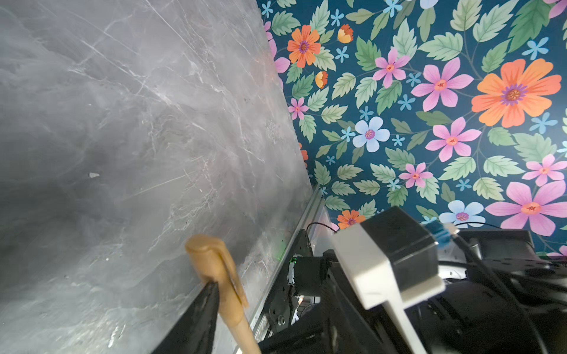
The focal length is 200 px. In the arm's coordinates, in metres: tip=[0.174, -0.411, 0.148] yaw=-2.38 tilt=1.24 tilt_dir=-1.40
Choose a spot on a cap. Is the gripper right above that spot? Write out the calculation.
Cap: pixel (211, 263)
Spot straight below the gripper: (233, 292)
Error right in the image: about -0.021 m
Error up in the image: about 0.013 m
Image right, in the arm's axes = (cos(yaw), sin(yaw)) = (cos(-2.38), sin(-2.38)) = (-0.724, -0.690)
Image up, in the arm's axes = (-sin(yaw), cos(yaw)) = (0.690, -0.724)
Move = error right * image right + error up * image up = -0.021 * (-0.724, -0.690) + 0.013 * (0.690, -0.724) = (0.024, 0.005) m
Goal = tip + move = (0.174, -0.411) + (0.024, 0.005) = (0.198, -0.406) m
Distance to move = sqrt(0.024^2 + 0.005^2) = 0.025 m
Lined up (within 0.02 m)? 0.025 >= 0.02, so no
